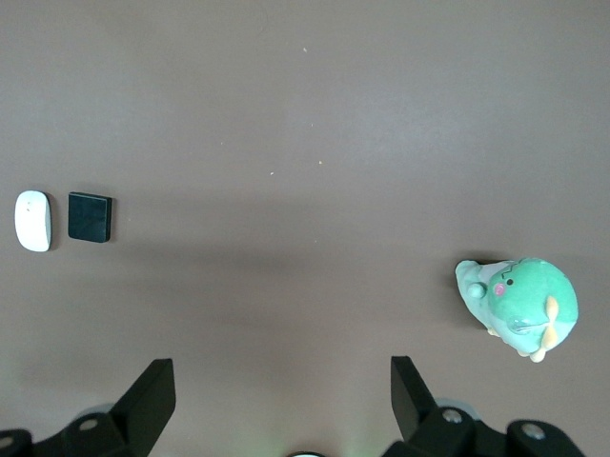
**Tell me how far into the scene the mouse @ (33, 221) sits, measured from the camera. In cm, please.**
Its depth is about 66.5 centimetres.

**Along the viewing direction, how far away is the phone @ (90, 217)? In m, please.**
I'd say 0.650 metres.

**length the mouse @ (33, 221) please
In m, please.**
0.112 metres or so.

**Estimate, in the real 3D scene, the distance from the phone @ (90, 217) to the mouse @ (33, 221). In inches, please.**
Around 4.5 inches.

